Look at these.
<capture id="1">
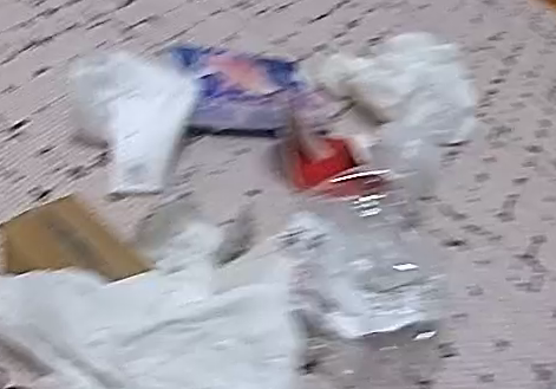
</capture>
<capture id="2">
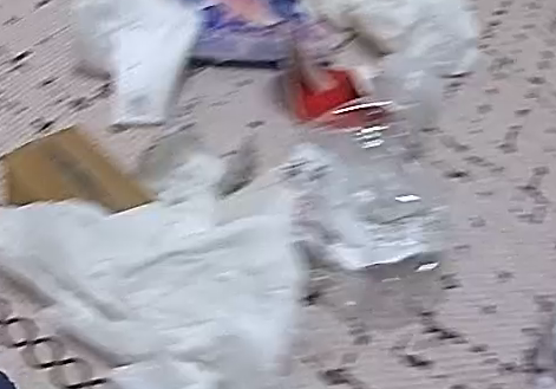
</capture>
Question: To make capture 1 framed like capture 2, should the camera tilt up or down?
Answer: Down

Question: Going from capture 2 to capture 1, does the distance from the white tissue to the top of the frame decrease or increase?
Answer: Increase

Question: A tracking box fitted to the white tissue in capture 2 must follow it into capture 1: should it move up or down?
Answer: Down

